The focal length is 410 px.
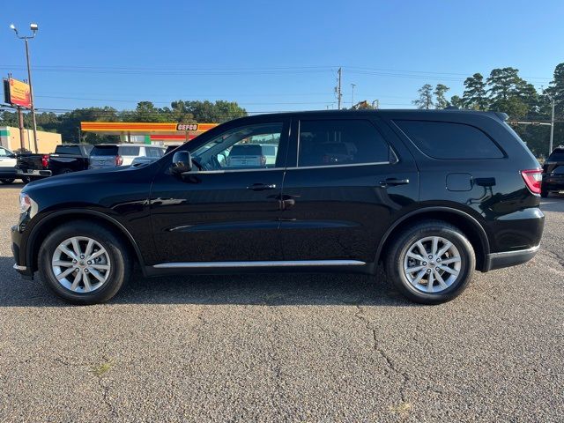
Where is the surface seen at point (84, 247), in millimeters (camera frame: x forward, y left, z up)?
(3877, 1893, -342)

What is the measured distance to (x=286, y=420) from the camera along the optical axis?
2262mm

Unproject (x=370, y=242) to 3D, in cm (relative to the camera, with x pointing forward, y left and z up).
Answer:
(384, -84, -30)

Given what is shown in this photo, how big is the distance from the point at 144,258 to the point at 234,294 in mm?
968

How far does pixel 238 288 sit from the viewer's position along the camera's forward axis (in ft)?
14.2

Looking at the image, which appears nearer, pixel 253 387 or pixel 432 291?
pixel 253 387

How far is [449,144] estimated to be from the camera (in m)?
3.90

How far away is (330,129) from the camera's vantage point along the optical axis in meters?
3.92

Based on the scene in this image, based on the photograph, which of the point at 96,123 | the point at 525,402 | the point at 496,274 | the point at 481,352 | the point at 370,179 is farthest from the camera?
the point at 96,123

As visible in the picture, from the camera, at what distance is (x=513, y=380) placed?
8.70ft

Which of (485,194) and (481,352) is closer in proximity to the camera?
(481,352)

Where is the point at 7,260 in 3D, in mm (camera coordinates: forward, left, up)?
(5363, 3634, -647)

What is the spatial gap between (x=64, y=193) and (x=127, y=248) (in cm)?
76

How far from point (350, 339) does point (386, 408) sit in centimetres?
85

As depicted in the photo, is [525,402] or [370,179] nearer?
[525,402]

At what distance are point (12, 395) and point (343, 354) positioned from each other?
2171mm

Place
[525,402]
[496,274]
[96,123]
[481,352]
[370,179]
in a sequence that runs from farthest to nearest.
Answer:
1. [96,123]
2. [496,274]
3. [370,179]
4. [481,352]
5. [525,402]

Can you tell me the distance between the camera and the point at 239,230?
3770 mm

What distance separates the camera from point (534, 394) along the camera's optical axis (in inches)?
98.0

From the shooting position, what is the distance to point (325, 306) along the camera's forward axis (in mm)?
3875

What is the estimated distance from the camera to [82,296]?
12.6 ft

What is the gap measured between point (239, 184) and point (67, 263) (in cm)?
180

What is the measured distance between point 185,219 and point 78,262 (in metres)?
1.11
